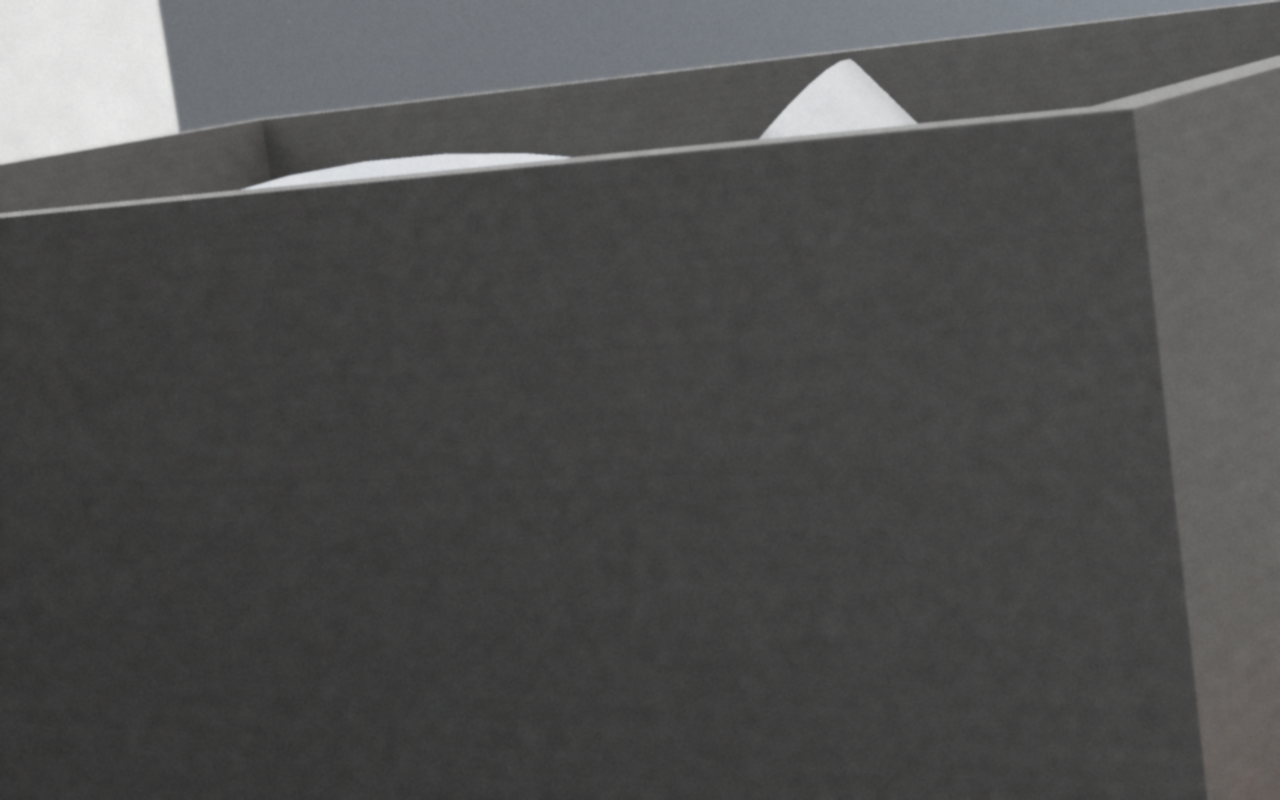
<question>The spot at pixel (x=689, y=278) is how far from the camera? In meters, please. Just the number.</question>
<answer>0.360</answer>
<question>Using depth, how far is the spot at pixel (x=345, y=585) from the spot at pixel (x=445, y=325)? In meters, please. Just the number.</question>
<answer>0.047</answer>
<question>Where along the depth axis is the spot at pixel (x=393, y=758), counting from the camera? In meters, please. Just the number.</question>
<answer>0.406</answer>
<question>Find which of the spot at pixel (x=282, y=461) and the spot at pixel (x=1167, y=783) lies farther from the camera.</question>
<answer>spot at pixel (x=282, y=461)</answer>
